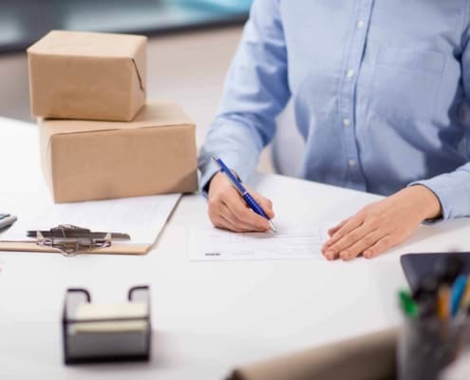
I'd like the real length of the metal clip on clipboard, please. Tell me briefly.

About 0.14m.

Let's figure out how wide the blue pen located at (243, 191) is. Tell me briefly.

Looks like 0.01m.

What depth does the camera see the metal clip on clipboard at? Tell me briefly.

That's 1.66m.

